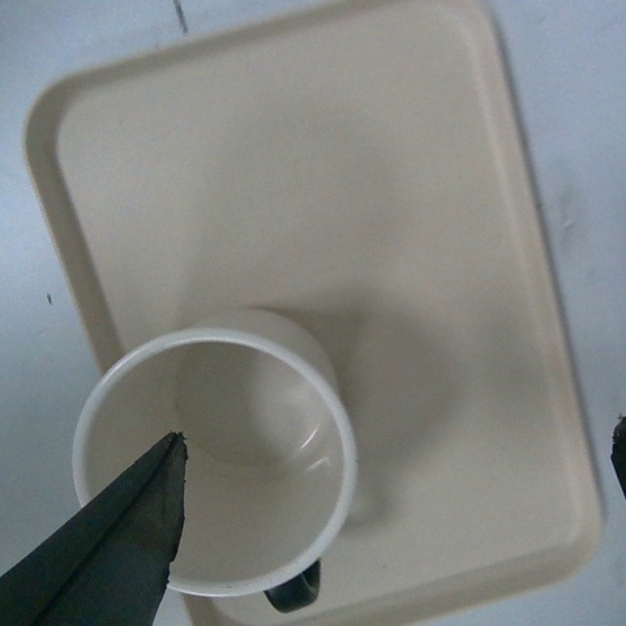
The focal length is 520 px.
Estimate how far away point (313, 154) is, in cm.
24.6
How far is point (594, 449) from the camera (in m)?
0.261
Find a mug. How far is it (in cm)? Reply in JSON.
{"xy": [240, 381], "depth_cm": 24.8}
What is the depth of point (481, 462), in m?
0.262
